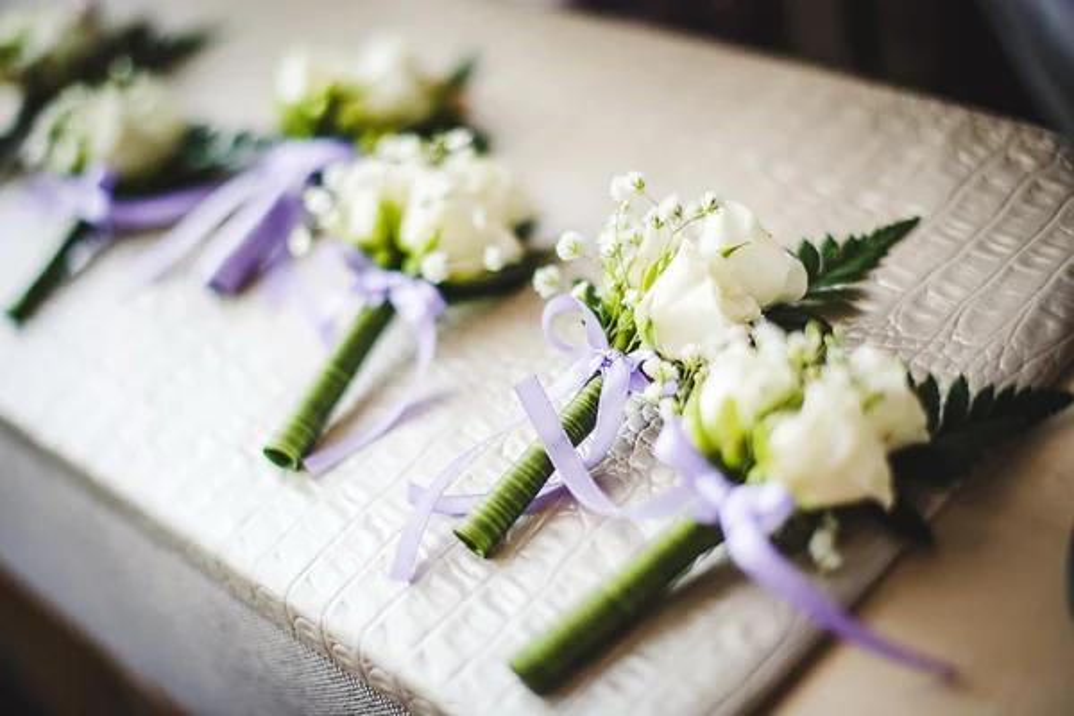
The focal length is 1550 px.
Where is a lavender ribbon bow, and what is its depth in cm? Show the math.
Location: (758, 548)
Edges: (657, 441), (951, 673)
Span in the image = sqrt((951 - 657)^2 + (673 - 441)^2) = 375 px
Real span ≈ 7.1 cm
Distance from the camera = focal length * real span / span in the image = 1550 * 7.1 / 375 = 29.3 cm
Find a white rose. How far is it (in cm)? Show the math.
Location: (108, 129)
Edges: (27, 140), (183, 119)
Span in the image = sqrt((183 - 27)^2 + (140 - 119)^2) = 157 px
Real span ≈ 5.1 cm
Distance from the camera = focal length * real span / span in the image = 1550 * 5.1 / 157 = 50.4 cm
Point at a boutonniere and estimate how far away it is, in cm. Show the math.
Location: (784, 482)
Edges: (511, 664), (1058, 391)
Span in the image = sqrt((1058 - 511)^2 + (664 - 391)^2) = 611 px
Real span ≈ 12.0 cm
Distance from the camera = focal length * real span / span in the image = 1550 * 12.0 / 611 = 30.4 cm
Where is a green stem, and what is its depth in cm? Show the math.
Location: (613, 607)
Edges: (525, 682), (715, 527)
Span in the image = sqrt((715 - 525)^2 + (682 - 527)^2) = 245 px
Real span ≈ 4.9 cm
Distance from the camera = focal length * real span / span in the image = 1550 * 4.9 / 245 = 31.0 cm
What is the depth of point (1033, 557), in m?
0.306
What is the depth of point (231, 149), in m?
0.496
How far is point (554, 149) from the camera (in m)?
0.467
